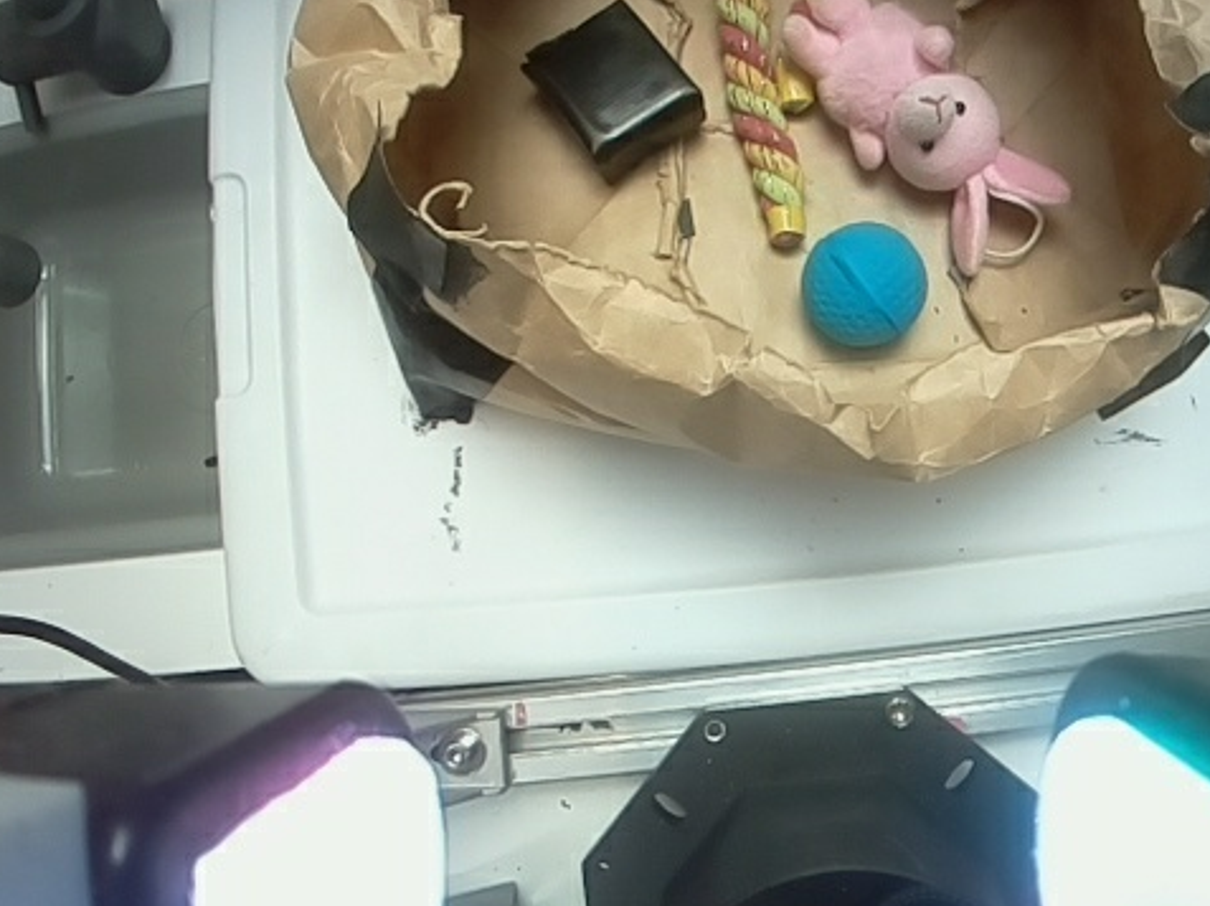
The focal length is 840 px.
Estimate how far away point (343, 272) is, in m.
0.298
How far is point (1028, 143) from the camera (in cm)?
28.9
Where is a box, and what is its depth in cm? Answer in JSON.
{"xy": [612, 85], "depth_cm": 27.3}
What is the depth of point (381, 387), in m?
0.294
